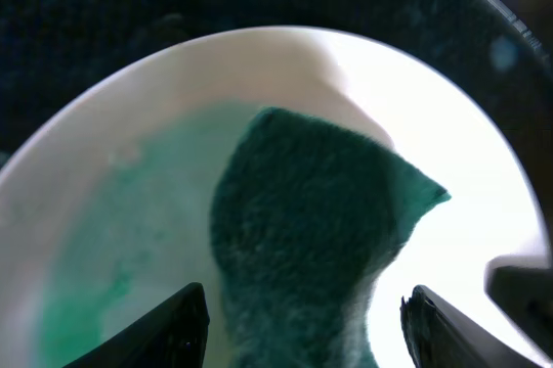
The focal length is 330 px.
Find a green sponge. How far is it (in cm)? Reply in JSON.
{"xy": [305, 204], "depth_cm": 11.8}
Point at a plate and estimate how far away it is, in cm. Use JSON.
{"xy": [469, 204], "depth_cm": 13.6}
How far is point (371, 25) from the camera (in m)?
0.13
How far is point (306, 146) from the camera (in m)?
0.12
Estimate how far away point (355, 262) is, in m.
0.12
